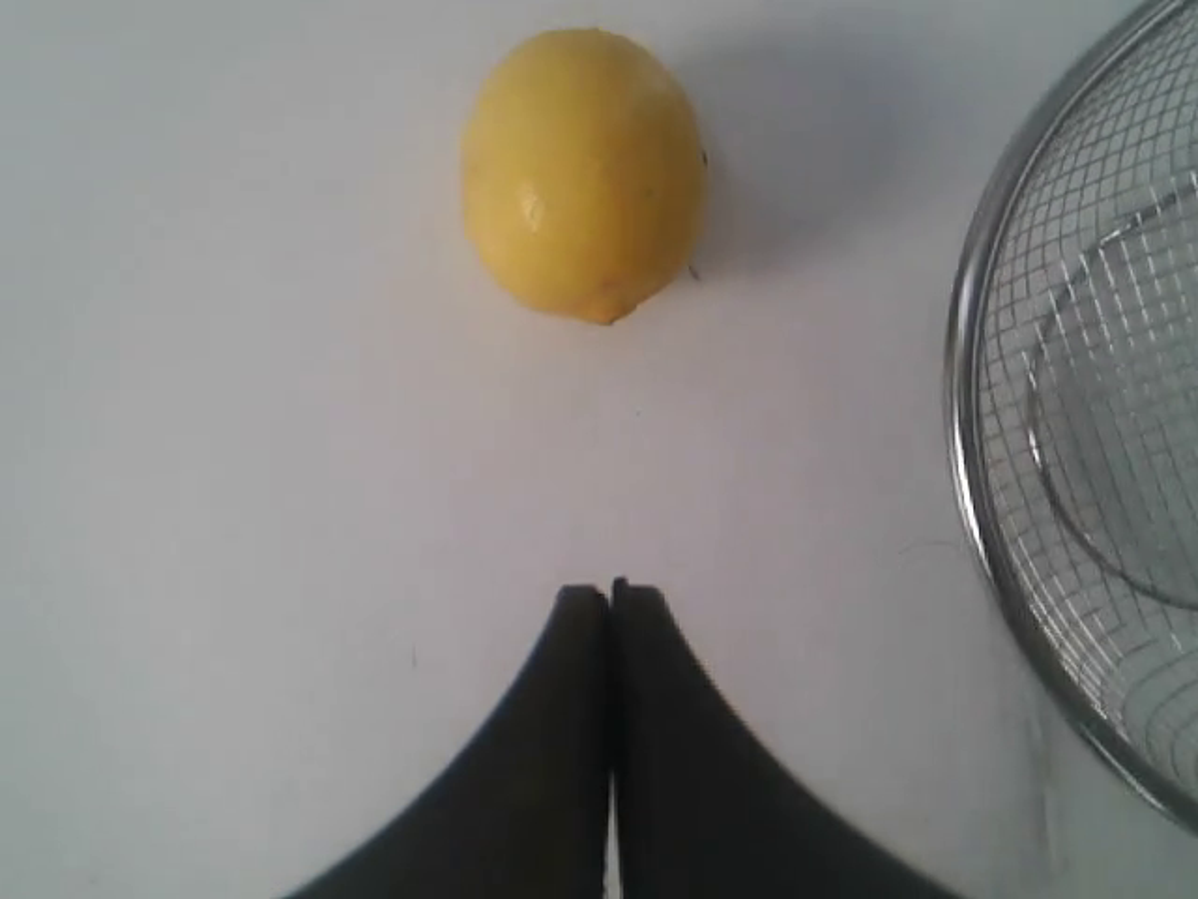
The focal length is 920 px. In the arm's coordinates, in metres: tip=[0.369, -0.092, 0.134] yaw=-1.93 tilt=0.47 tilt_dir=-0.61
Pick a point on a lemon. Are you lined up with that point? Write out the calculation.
Lemon: at (583, 173)
Where the gripper would land: (541, 572)
Gap right in the image ≈ 0.004 m
Gap up in the image ≈ 0.088 m
Image right, in the arm's axes = (cos(yaw), sin(yaw)) = (cos(-1.93), sin(-1.93)) = (-0.352, -0.936)
Image up, in the arm's axes = (-sin(yaw), cos(yaw)) = (0.936, -0.352)
Move = gap right · image right + gap up · image up = 0.004 · (-0.352, -0.936) + 0.088 · (0.936, -0.352) = (0.081, -0.035) m
Goal = tip + move = (0.369, -0.092) + (0.081, -0.035) = (0.450, -0.127) m
Distance to move = √(0.081² + (-0.035)²) = 0.088 m
Lined up (within 0.02 m)? 0.088 ≥ 0.02, so no
